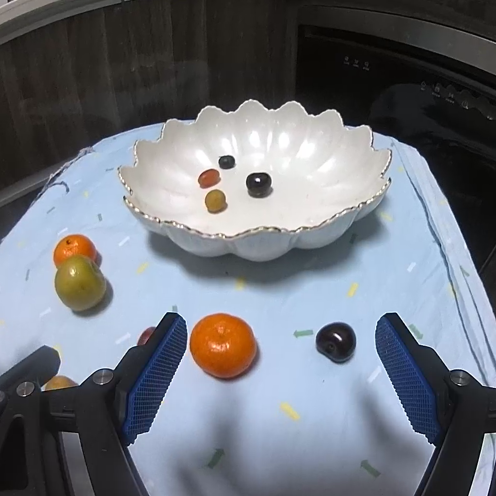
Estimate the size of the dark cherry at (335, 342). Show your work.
Physical size ≈ 2.7 cm
Endpoints: (326, 357), (348, 324)
Size in the image = √((348 - 326)² + (357 - 324)²) = 40 px
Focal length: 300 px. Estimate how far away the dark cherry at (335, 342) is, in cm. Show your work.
Depth = focal length × physical size / size in the image = 300 × 2.7 / 40 = 20.2 cm
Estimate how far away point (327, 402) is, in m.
0.17
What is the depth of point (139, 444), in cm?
14.5
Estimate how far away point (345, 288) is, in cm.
24.7
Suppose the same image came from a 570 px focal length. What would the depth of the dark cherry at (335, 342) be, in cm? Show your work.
Depth = focal length × physical size / size in the image = 570 × 2.7 / 40 = 38.5 cm
